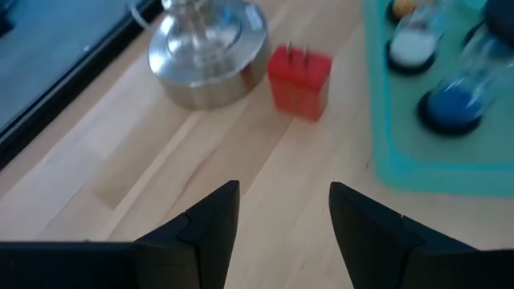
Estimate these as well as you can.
fingertip-to-green tray near (x=434, y=152) lateral offset:
13cm to the right.
distance from fingertips to the small red block near (x=299, y=80):
11cm.
remaining stroke from the fingertips to the green tray near (x=434, y=152):
10cm.
